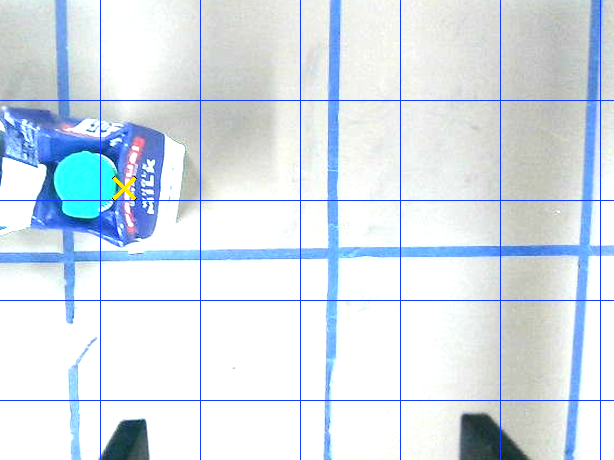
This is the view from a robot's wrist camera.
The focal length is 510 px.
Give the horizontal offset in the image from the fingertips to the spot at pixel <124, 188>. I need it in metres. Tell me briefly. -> Maybe 0.097 m to the left.
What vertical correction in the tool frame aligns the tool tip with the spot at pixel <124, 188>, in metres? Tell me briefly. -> Just 0.074 m up.
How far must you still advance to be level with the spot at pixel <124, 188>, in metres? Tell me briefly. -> 0.162 m.
